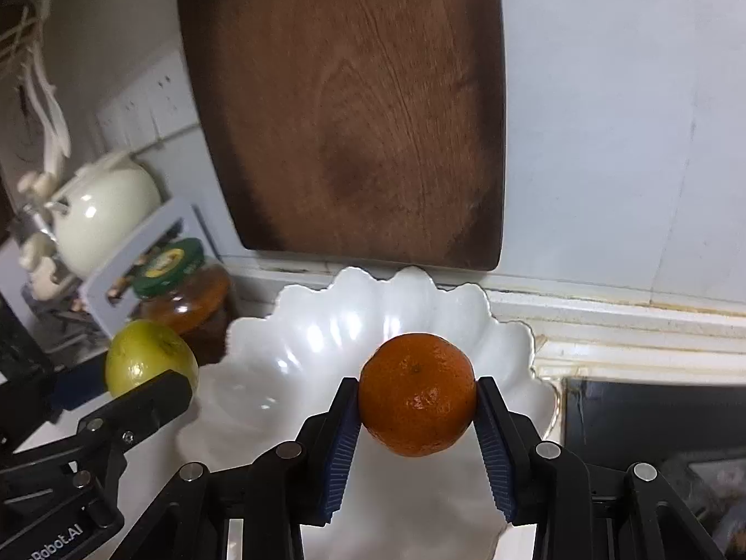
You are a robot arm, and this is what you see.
Pulling a string tight with the green fruit at x=144, y=349 as the anchor and the orange at x=416, y=393 as the far end, which way does it stretch in the image, left or right?
A. right
B. left
A
Which way, left or right, is the correct direction to pan the camera to centre the green fruit at x=144, y=349?
A. right
B. left
B
